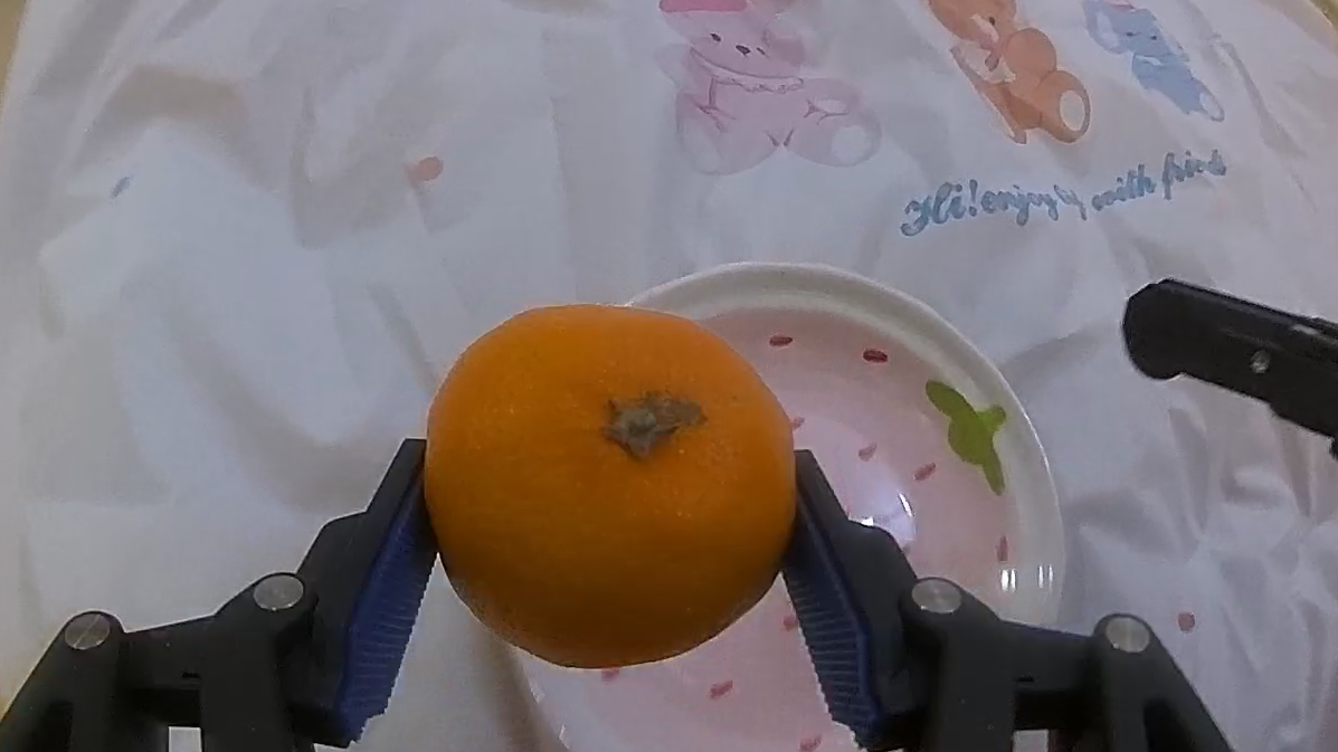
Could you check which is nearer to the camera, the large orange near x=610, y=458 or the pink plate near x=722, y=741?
the large orange
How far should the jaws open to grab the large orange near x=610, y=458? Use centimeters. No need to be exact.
5 cm
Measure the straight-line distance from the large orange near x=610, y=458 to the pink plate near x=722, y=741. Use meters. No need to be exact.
0.16 m
